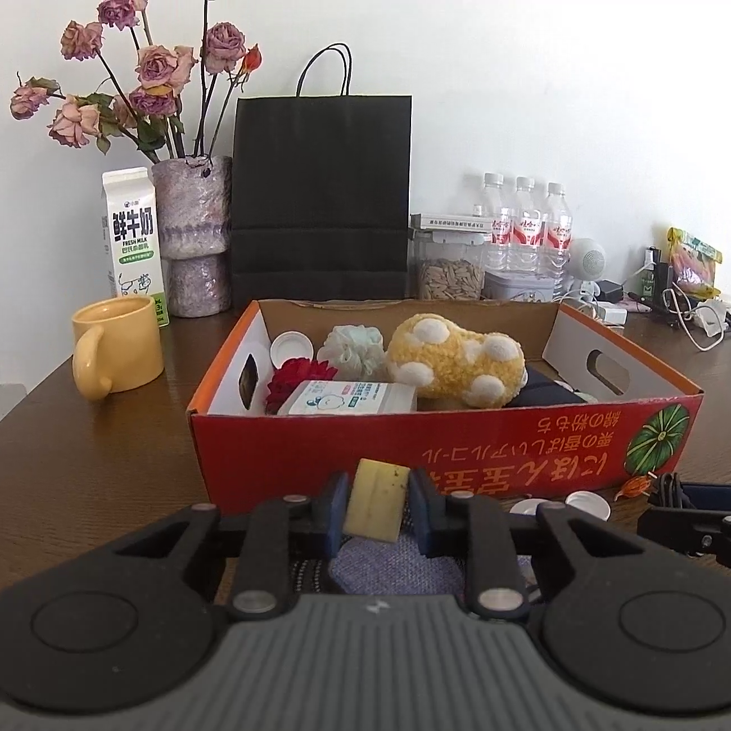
The width of the yellow plush toy is 0.051 m.
The milk carton is at a depth of 0.461 m.
In the comparison between the white lid at pixel <292, 343> and the yellow plush toy, the closer to the camera is the yellow plush toy.
The length of the yellow plush toy is about 0.102 m.
